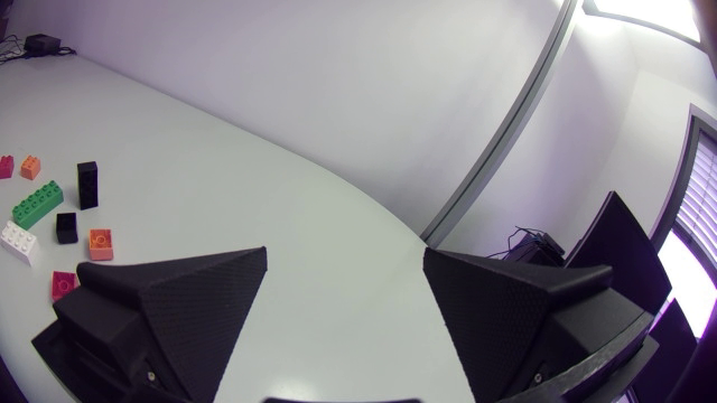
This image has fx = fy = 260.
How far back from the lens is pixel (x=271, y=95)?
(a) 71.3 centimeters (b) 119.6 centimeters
a

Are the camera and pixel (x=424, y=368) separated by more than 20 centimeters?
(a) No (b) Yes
b

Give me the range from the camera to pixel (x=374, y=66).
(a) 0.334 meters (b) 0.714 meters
b

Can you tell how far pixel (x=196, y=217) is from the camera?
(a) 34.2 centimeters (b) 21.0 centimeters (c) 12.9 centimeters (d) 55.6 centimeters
a

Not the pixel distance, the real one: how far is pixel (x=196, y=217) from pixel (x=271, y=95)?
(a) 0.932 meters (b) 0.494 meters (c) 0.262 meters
b

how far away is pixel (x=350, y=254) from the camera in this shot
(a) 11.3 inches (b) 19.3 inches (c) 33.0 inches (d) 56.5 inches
b

